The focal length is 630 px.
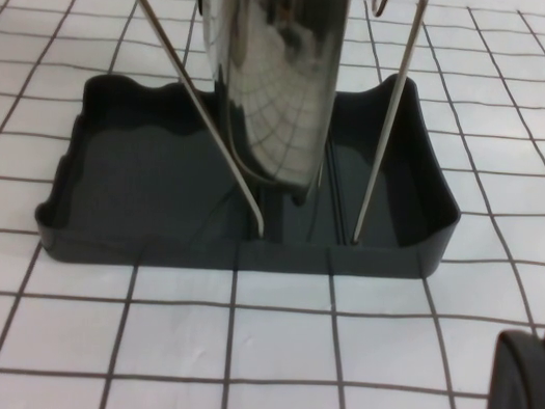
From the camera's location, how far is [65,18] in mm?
490

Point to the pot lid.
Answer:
(280, 69)

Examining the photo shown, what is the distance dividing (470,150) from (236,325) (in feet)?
0.70

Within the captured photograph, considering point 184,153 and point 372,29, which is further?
point 372,29

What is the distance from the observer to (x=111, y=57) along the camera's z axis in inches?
17.94

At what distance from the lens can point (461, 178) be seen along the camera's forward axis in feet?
1.26

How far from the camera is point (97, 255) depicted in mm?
295

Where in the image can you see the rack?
[249, 178]

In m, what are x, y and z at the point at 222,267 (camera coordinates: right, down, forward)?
(-0.024, 0.030, 0.303)

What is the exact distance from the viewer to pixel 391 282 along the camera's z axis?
0.31m

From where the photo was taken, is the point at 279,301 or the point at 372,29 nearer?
the point at 279,301

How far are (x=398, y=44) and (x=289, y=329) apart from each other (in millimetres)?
301

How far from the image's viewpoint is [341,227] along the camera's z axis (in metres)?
0.34

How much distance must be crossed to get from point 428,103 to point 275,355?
0.24 meters

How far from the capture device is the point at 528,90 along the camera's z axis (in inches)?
18.43

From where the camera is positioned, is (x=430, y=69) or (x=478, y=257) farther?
(x=430, y=69)

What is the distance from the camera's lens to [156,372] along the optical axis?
0.26 meters

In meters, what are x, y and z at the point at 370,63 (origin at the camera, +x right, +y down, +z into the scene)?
(0.074, -0.107, 0.477)

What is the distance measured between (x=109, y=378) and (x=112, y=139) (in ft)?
0.54
